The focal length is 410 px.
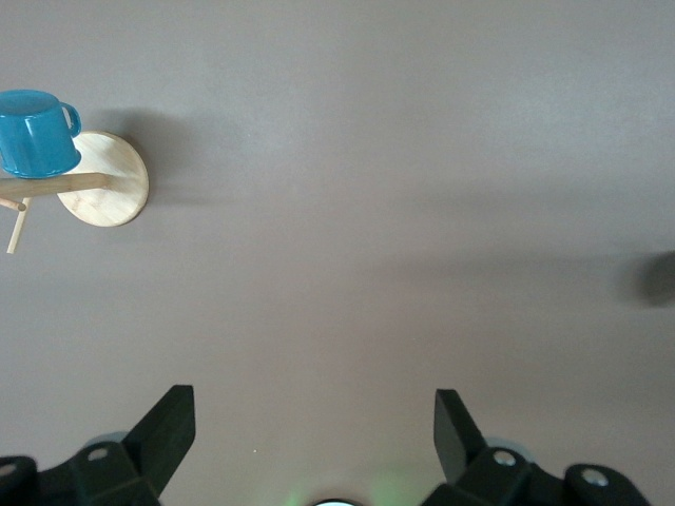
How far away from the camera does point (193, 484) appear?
2.290 feet

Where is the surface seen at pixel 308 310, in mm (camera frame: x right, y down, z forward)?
(-49, 80, 617)

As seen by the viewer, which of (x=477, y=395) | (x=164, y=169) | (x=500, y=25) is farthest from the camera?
(x=477, y=395)

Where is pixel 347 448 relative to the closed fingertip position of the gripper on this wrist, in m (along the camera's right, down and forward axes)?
(0.021, 0.254, 0.509)

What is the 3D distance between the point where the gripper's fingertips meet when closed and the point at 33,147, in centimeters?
43.4

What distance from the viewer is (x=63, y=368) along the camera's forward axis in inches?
25.57

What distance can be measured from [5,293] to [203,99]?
16.92 inches

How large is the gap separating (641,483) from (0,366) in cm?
106.5

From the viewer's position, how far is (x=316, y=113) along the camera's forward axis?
0.55 meters

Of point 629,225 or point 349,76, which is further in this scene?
point 629,225

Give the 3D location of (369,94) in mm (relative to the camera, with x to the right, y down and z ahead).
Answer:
(38, -217, 541)

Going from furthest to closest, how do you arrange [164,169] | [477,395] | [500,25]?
[477,395], [164,169], [500,25]

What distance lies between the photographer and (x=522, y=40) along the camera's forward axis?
1.709ft

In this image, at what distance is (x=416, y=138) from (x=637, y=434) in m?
0.59

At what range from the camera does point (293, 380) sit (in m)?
0.65

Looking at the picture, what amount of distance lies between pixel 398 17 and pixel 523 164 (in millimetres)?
256

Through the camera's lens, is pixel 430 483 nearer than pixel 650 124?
No

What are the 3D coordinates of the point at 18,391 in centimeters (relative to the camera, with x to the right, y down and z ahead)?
(-52.6, 21.9, 66.1)

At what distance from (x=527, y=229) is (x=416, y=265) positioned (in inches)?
6.52

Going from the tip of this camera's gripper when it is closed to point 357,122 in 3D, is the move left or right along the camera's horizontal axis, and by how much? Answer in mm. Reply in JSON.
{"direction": "right", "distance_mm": 32}

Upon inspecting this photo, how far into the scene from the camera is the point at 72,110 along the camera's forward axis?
1.533ft

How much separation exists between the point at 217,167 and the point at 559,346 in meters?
0.57

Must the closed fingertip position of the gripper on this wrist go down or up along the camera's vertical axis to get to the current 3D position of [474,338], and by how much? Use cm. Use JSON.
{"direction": "down", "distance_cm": 6.2}

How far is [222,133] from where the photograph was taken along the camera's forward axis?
0.56 meters

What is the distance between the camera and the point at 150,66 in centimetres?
53.9

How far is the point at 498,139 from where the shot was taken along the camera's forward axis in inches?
21.70
